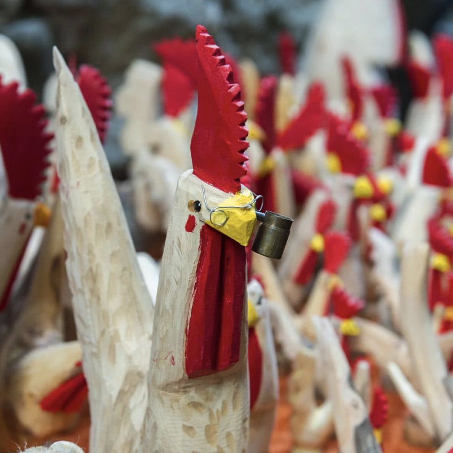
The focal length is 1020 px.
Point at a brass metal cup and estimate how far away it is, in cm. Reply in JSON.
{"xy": [272, 234], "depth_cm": 51.5}
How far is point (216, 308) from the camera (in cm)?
52.7
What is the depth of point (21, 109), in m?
0.670
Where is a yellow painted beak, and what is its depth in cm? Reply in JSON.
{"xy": [251, 314], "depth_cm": 63.5}
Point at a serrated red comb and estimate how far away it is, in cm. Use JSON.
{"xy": [217, 120], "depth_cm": 50.9}
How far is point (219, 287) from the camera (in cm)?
52.6
